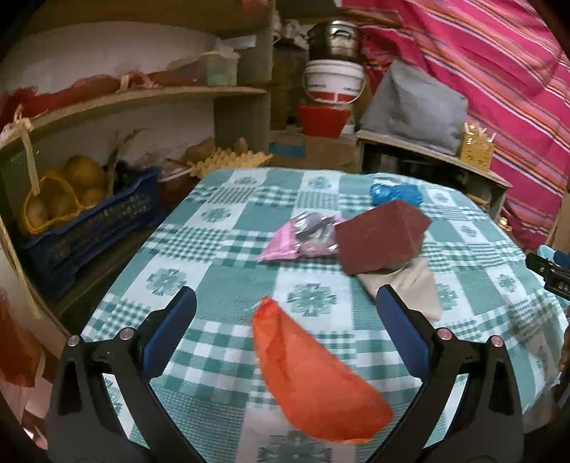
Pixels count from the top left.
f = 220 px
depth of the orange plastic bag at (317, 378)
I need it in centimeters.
The camera is 13.8 cm from the orange plastic bag at (317, 378).

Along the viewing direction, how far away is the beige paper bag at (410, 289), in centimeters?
I'd estimate 18.8 cm.

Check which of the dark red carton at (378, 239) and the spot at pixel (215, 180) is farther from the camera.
Looks like the spot at pixel (215, 180).

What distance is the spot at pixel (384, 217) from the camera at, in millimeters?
I'd say 214 mm.

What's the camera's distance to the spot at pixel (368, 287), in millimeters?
Its depth is about 205 mm.

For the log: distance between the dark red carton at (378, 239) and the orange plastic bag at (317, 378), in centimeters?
approx 14.8 cm

